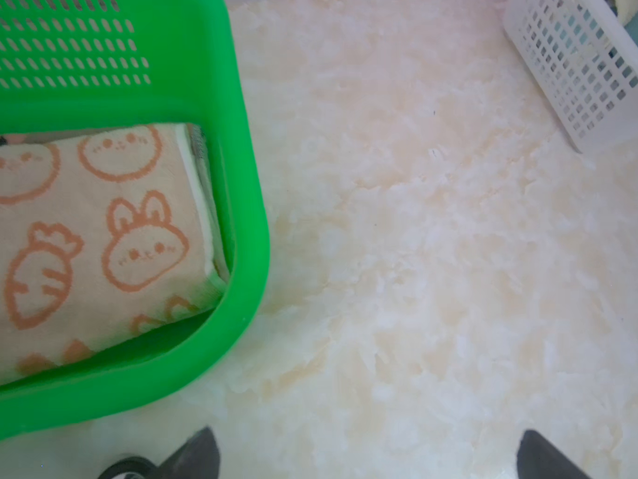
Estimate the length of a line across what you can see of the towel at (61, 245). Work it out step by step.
Real span ≈ 13.3 cm
Opposite edges: (44, 143), (81, 359)
Apparent span = √((81 - 44)² + (359 - 143)²) = 219 px
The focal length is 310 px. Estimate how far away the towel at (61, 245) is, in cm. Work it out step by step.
Distance = focal length · real span / apparent span = 310 · 13.3 / 219 = 18.8 cm
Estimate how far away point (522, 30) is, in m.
0.358
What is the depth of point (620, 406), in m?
0.277
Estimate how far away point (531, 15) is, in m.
0.339
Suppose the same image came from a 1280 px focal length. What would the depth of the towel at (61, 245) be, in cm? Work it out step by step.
Distance = focal length · real span / apparent span = 1280 · 13.3 / 219 = 77.7 cm
